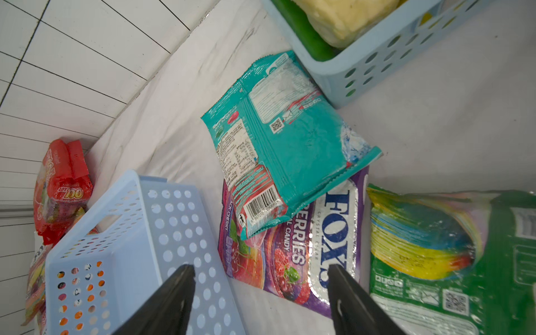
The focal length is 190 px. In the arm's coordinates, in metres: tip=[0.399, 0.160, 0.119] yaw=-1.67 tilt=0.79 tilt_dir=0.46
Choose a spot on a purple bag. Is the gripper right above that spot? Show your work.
Purple bag: pixel (289, 255)
Spot straight below the gripper: (303, 246)
Gap right in the picture ≈ -0.013 m
Gap up in the picture ≈ -0.009 m
Picture right, in the arm's axes = (cos(yaw), sin(yaw)) = (cos(-1.67), sin(-1.67)) = (-0.099, -0.995)
Picture up, in the arm's axes = (-sin(yaw), cos(yaw)) = (0.995, -0.099)
Move = gap right × picture right + gap up × picture up = -0.013 × (-0.099, -0.995) + (-0.009) × (0.995, -0.099) = (-0.008, 0.014) m
Target = tip + move = (0.399, 0.160) + (-0.008, 0.014) = (0.391, 0.174) m
Distance to move = √((-0.008)² + 0.014²) = 0.016 m
Lined up (within 0.02 m)? 0.016 < 0.02, so yes
